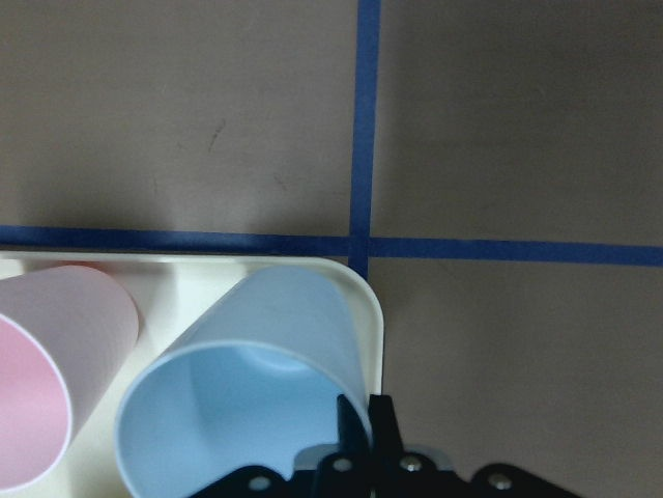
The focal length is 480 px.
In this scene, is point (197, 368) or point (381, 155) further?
point (381, 155)

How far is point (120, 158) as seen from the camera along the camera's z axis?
230mm

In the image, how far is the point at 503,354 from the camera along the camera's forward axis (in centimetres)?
24.9

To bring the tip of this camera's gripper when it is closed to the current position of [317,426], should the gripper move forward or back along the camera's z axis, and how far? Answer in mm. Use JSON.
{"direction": "forward", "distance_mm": 29}

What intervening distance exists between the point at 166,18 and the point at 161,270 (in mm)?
117

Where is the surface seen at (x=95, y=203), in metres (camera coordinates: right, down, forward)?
(-0.117, -0.023, 0.235)

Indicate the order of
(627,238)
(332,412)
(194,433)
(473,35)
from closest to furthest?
(194,433) < (332,412) < (473,35) < (627,238)

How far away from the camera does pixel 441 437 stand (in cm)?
26.2

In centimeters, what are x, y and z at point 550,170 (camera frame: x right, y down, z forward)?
(10.2, -3.8, 22.7)

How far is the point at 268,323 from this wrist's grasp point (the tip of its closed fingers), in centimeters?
4.9

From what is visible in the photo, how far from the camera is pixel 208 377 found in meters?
0.190

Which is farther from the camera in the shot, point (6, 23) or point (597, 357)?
point (597, 357)

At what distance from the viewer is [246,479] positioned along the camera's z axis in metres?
0.104

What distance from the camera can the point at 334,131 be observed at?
0.225 meters

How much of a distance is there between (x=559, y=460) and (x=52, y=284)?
0.268 m

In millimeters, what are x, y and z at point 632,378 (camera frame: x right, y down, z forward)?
(156, 67, 251)

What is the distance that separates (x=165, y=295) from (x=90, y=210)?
0.055 m

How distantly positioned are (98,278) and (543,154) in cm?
21.7

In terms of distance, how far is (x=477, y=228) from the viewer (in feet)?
0.769

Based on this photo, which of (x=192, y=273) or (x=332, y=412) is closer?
(x=332, y=412)

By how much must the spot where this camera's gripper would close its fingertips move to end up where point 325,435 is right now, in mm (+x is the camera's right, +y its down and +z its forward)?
(-16, 13, 24)

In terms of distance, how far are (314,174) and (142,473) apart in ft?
0.465

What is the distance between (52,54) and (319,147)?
0.424ft

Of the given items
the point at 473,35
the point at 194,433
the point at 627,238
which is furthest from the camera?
the point at 627,238

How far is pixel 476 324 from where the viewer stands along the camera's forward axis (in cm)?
24.6

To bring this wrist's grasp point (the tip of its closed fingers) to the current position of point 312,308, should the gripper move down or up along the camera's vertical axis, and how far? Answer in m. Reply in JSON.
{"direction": "up", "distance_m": 0.037}

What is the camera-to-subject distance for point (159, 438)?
16.0 cm
